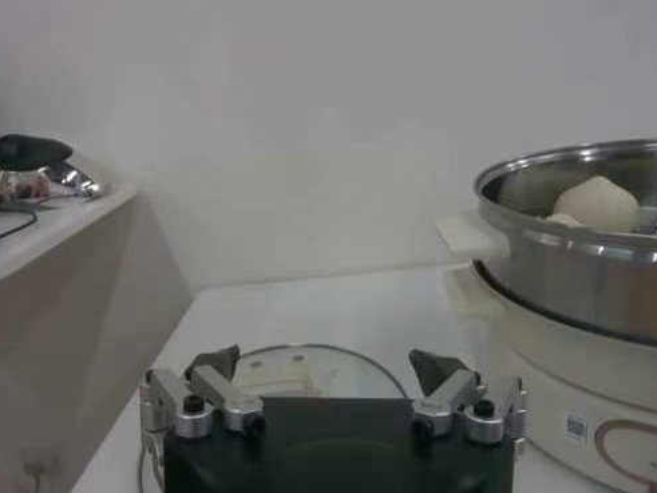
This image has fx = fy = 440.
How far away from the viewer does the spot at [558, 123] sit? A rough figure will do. Around 0.67 m.
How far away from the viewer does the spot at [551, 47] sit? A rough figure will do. Around 0.63 m.
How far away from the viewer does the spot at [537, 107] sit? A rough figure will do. Around 0.66 m.
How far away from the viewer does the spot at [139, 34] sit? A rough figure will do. Around 0.65 m.
